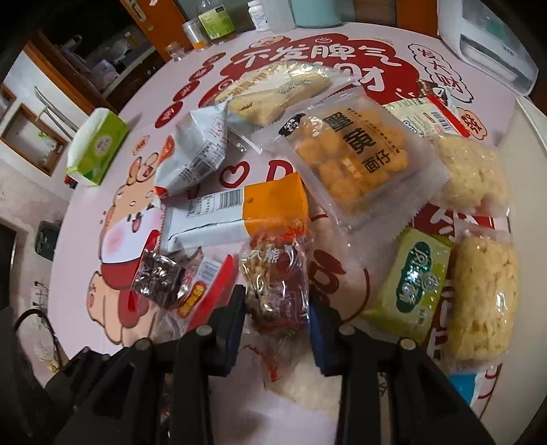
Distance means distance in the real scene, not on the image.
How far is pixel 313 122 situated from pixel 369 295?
123mm

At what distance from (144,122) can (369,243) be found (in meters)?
0.416

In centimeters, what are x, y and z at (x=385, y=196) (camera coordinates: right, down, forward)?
(6.7, -2.4, 11.1)

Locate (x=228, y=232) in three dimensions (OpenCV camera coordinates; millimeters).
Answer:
(-33, -3, 149)

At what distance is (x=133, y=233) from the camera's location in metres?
0.201

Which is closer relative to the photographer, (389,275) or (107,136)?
(389,275)

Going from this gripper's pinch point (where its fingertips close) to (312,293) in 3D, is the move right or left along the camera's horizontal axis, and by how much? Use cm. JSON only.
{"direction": "right", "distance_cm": 1.8}

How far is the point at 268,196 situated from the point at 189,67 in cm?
47.4

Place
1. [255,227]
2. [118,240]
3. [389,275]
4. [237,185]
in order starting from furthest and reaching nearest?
[118,240], [237,185], [255,227], [389,275]

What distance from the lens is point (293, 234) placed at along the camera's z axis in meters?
0.110

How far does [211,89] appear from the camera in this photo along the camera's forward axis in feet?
0.858

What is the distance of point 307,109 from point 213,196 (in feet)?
0.330

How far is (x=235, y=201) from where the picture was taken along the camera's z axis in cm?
15.1

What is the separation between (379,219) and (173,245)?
156 mm

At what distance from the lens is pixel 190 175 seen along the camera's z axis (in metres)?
0.151

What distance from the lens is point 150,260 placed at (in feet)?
0.510

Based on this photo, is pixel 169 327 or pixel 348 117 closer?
pixel 348 117

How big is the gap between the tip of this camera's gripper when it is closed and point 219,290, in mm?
45

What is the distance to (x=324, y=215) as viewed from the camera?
0.493ft

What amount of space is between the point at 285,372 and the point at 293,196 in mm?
116

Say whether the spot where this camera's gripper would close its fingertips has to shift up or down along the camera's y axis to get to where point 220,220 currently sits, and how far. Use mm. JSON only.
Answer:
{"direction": "up", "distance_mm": 47}

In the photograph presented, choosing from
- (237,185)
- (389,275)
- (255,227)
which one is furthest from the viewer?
(237,185)

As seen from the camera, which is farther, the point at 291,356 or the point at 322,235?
the point at 322,235

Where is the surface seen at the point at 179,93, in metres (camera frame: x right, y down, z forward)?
(-0.177, -0.266, 0.295)

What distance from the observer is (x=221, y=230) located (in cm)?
14.8

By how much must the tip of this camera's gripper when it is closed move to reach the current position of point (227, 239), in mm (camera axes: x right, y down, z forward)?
(-36, -34, 28)

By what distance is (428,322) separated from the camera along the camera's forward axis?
94 mm
